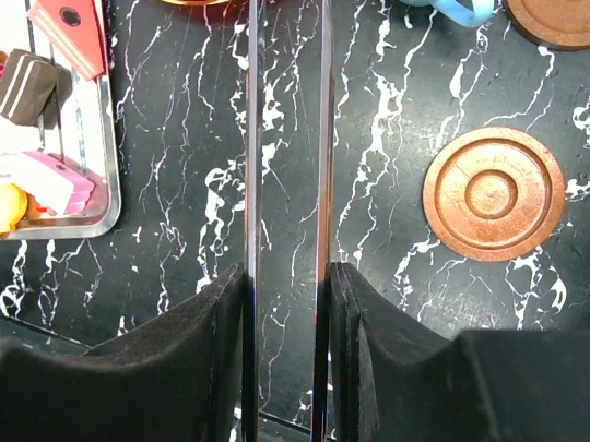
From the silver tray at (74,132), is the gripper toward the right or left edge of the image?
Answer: Right.
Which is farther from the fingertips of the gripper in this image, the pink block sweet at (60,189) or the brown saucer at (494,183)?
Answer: The pink block sweet.
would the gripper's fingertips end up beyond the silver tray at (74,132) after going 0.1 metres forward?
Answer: Nope.
